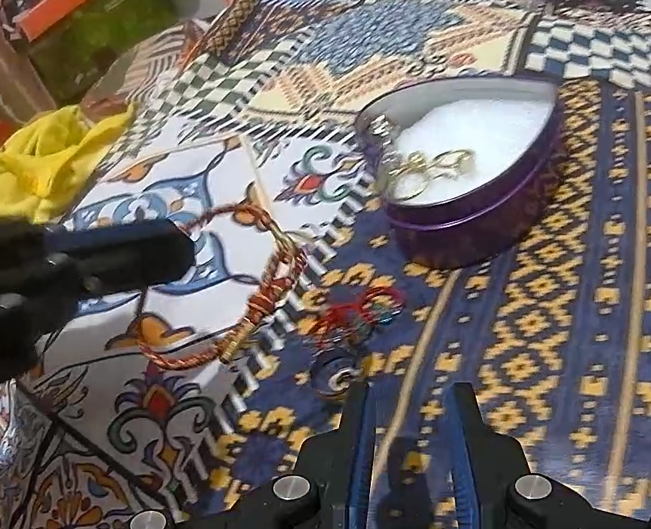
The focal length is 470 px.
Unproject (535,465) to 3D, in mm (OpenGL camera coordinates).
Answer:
(59, -59, -117)

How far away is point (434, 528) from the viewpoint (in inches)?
4.65

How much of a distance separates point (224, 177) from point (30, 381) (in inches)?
6.32

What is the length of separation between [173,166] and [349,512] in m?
0.252

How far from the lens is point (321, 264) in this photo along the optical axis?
0.701 feet

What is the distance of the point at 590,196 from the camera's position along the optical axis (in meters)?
0.176

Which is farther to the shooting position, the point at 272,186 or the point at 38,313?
the point at 272,186

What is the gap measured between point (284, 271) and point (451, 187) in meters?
0.087

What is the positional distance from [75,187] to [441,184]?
54.6 cm

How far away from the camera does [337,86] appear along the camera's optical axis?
297 millimetres

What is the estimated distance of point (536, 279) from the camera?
161mm

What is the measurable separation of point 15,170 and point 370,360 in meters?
0.657

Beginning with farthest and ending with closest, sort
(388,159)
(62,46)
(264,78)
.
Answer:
(62,46) → (264,78) → (388,159)

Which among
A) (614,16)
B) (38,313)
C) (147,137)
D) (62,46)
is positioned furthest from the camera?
(62,46)

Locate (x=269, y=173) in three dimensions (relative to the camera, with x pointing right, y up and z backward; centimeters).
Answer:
(-3.4, 5.3, -27.0)

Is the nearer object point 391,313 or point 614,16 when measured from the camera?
point 391,313

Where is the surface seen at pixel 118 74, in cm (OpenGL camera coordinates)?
(-57.6, 50.7, -110.2)

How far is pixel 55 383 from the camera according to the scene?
182mm

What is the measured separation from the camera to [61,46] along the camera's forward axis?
1.359m

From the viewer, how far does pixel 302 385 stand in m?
0.170

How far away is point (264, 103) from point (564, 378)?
0.263 metres

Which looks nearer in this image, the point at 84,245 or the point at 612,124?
the point at 84,245

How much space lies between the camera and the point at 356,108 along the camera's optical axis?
0.275 metres
